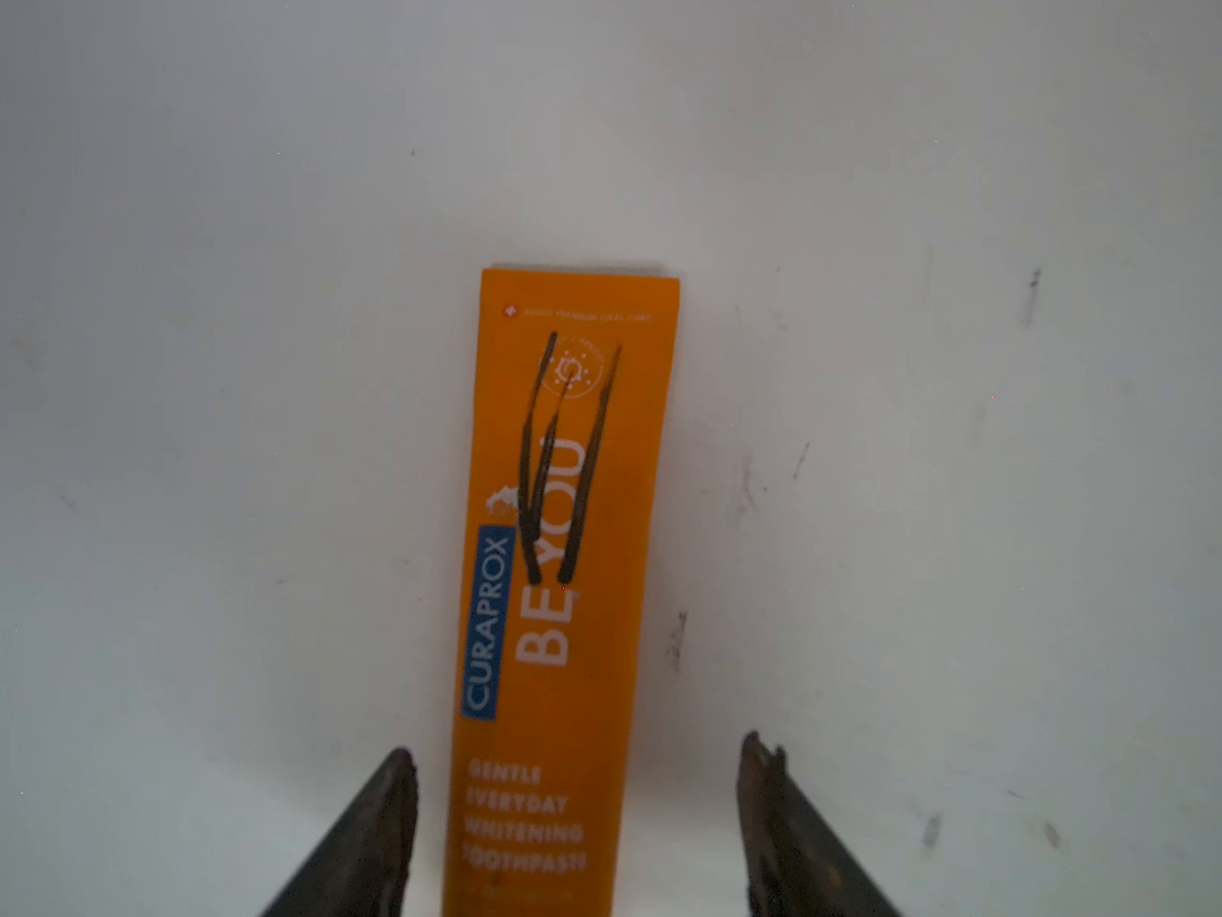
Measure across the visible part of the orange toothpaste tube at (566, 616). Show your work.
Actual size ~ 3.4 cm
Opposite edges: (461, 609), (640, 621)
Apparent size = sqrt((640 - 461)**2 + (621 - 609)**2) = 179 px
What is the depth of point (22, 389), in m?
0.13
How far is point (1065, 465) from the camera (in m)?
0.12
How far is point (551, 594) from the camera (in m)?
0.10
